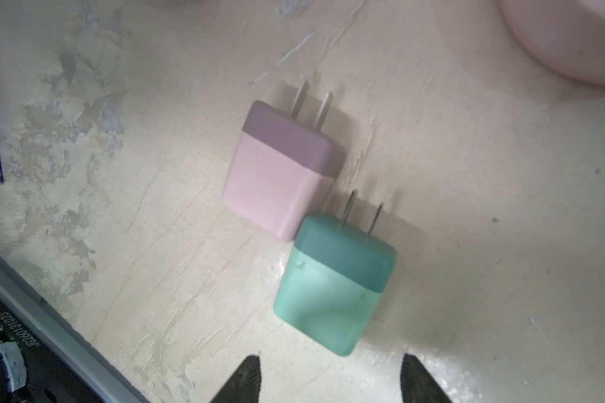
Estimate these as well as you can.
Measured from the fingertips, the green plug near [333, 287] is 3.0 cm away.
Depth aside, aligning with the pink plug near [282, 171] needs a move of 1.8 cm left and 5.9 cm up.
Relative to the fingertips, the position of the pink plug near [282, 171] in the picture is higher.
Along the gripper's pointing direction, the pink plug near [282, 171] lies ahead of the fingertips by 4.2 cm.
